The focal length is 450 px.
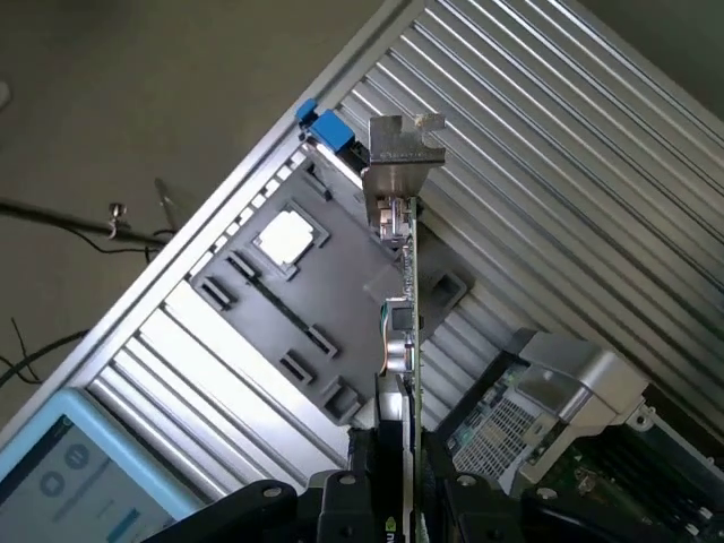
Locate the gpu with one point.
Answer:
(410, 295)

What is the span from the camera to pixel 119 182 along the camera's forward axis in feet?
4.38

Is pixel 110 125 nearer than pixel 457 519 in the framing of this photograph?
No

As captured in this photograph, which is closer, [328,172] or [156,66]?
[328,172]

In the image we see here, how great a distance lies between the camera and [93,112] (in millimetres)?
1357

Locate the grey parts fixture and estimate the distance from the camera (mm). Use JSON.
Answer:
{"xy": [272, 328], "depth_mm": 455}

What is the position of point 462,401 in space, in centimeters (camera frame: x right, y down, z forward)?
(10.1, 12.5, 44.5)

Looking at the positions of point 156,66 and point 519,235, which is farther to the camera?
point 156,66

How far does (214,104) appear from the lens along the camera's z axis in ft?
4.42

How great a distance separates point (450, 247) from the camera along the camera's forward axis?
1.532 feet

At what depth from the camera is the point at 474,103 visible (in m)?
0.47

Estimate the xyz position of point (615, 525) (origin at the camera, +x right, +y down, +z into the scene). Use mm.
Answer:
(49, 47, 84)

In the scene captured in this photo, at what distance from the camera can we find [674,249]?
1.543 ft

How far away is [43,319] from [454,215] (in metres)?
1.38

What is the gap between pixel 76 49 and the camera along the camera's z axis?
1.37 meters

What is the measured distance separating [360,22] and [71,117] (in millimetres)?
937

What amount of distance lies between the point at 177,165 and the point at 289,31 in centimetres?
53.9

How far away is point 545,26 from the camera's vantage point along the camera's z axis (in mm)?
480

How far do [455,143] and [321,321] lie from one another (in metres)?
0.24
